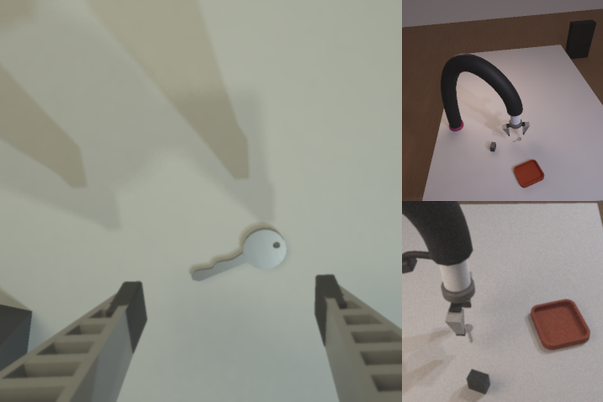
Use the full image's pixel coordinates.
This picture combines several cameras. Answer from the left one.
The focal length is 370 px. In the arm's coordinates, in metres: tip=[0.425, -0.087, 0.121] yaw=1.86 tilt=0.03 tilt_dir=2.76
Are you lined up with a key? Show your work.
Key: at (251, 254)
Where the gripper would land: (232, 249)
Offset right in the image ≈ 0.011 m
Offset up in the image ≈ -0.001 m
Image right, in the arm's axes = (cos(yaw), sin(yaw)) = (cos(1.86), sin(1.86)) = (-0.285, 0.958)
Image up, in the arm's axes = (-sin(yaw), cos(yaw)) = (-0.958, -0.285)
Move = offset right × image right + offset up × image up = 0.011 × (-0.285, 0.958) + (-0.001) × (-0.958, -0.285) = (-0.002, 0.011) m
Goal = tip + move = (0.425, -0.087) + (-0.002, 0.011) = (0.423, -0.076) m
Distance to move = √((-0.002)² + 0.011²) = 0.011 m
Lined up (within 0.02 m)? 0.011 < 0.02, so yes
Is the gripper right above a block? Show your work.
Block: at (4, 337)
Where the gripper would land: (232, 249)
Offset right in the image ≈ -0.118 m
Offset up in the image ≈ -0.032 m
Image right, in the arm's axes = (cos(yaw), sin(yaw)) = (cos(1.86), sin(1.86)) = (-0.285, 0.958)
Image up, in the arm's axes = (-sin(yaw), cos(yaw)) = (-0.958, -0.285)
Move = offset right × image right + offset up × image up = -0.118 × (-0.285, 0.958) + (-0.032) × (-0.958, -0.285) = (0.064, -0.104) m
Goal = tip + move = (0.425, -0.087) + (0.064, -0.104) = (0.489, -0.191) m
Distance to move = √(0.064² + (-0.104)²) = 0.122 m
Lined up (within 0.02 m)? 0.122 ≥ 0.02, so no
